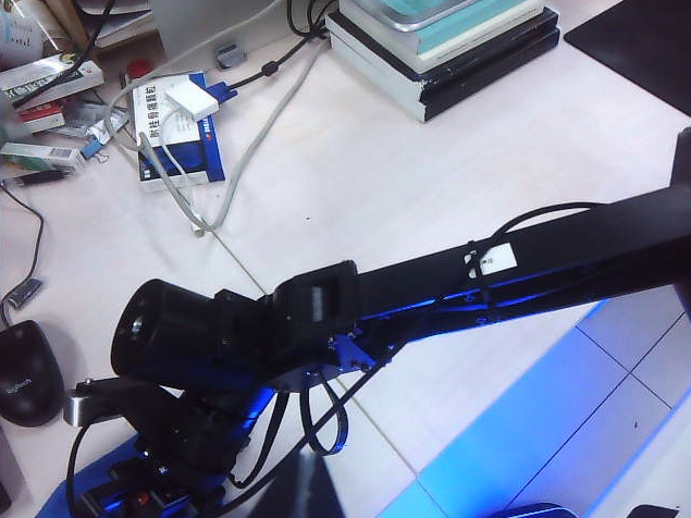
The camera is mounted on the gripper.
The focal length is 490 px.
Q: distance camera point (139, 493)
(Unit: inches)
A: Roughly 12.9 in
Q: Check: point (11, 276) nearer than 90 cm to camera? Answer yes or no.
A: Yes
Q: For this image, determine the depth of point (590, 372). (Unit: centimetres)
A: Roughly 130.7 cm
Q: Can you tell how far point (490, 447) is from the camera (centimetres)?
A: Roughly 120.9 cm
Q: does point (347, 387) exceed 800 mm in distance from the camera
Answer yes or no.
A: No
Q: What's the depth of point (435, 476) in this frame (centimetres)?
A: Roughly 117.2 cm
